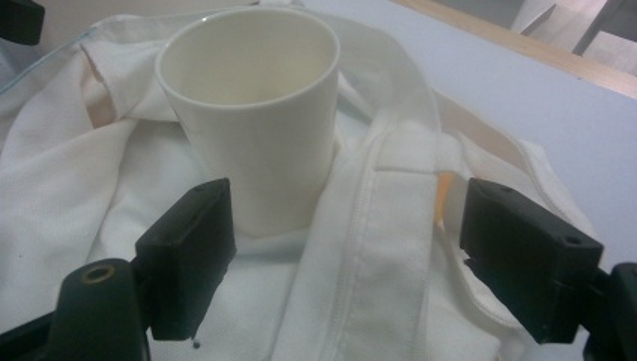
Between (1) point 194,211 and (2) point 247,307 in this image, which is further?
(2) point 247,307

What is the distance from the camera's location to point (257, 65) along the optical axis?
0.17 m

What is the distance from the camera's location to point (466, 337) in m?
0.15

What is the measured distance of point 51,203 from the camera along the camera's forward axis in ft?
0.52

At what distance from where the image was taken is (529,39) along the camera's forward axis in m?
0.42

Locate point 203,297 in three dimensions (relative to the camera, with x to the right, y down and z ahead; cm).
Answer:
(-2.5, 2.5, 7.1)

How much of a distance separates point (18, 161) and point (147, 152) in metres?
0.07

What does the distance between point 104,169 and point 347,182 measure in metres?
0.14

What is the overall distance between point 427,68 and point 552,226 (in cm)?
29.1

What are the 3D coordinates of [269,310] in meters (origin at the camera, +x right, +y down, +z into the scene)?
(-0.024, 0.064, 0.161)

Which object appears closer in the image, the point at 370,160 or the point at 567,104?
the point at 370,160

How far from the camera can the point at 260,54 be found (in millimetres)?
164

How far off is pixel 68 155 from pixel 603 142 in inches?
14.80

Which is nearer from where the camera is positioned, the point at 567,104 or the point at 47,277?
the point at 47,277

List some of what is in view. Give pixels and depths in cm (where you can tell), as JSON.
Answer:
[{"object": "stitched strap", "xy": [391, 226], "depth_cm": 14.5}, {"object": "cup", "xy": [251, 106]}]

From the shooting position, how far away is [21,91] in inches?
6.83

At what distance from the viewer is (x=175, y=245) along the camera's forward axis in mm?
61

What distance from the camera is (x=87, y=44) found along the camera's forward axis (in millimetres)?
191
